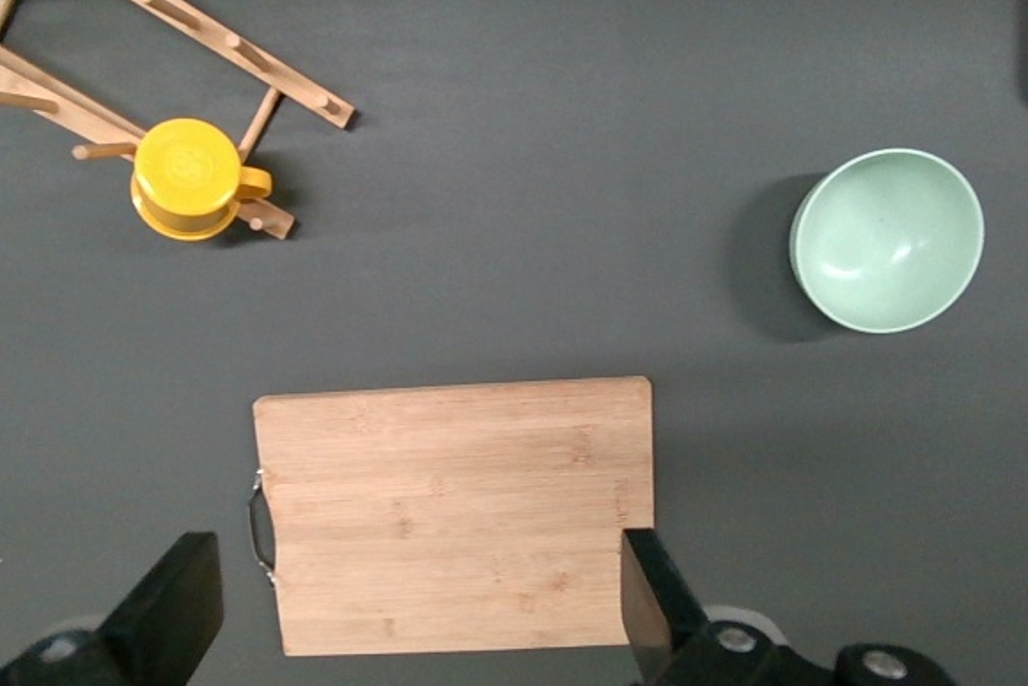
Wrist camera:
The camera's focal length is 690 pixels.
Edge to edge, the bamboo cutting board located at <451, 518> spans 32.4 cm.
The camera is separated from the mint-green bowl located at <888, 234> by 53.9 cm.
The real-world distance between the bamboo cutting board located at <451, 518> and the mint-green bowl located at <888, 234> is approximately 42.3 cm.
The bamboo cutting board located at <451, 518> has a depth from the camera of 58.7 cm.
